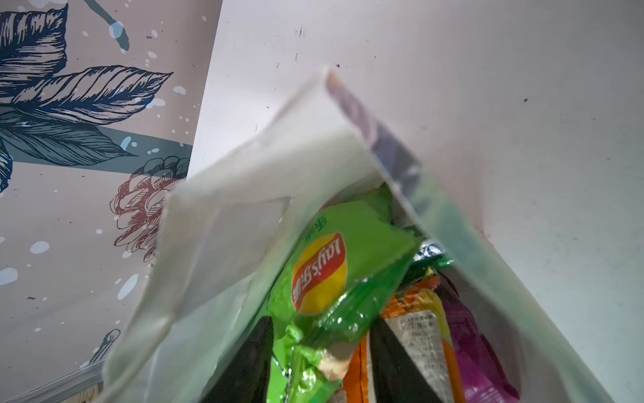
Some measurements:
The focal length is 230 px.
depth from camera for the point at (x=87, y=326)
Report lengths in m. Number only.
0.535
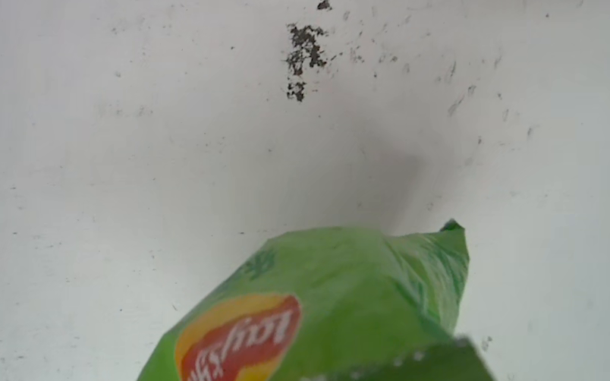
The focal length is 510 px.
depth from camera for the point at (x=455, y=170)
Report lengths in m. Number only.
0.318
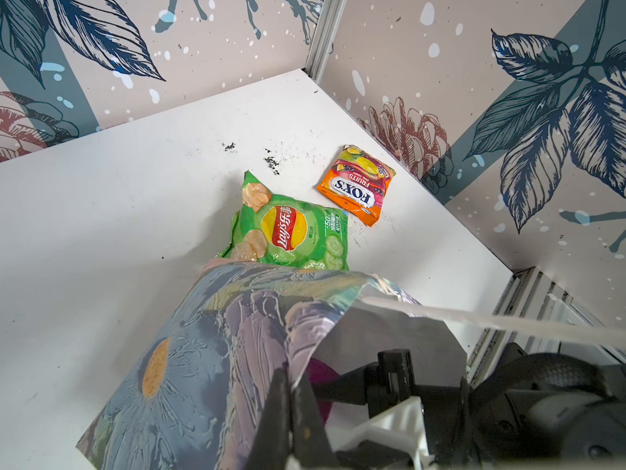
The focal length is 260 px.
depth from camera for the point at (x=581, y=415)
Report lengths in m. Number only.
0.127
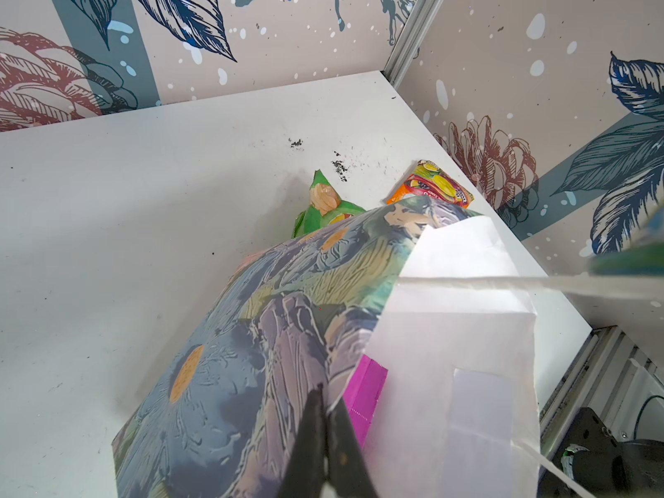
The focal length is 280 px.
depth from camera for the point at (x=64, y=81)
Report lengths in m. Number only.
0.372
